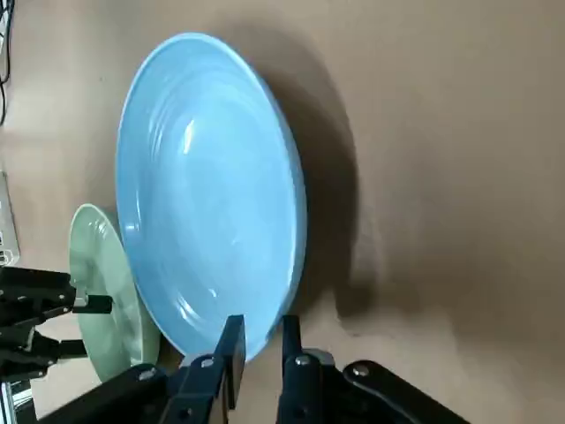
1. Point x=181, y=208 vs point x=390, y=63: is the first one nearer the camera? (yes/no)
no
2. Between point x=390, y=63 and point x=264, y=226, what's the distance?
roughly 10.5 cm
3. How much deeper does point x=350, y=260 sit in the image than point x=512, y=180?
It's 4.8 cm farther away.
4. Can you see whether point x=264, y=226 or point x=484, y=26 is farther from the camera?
The farther one is point x=264, y=226.
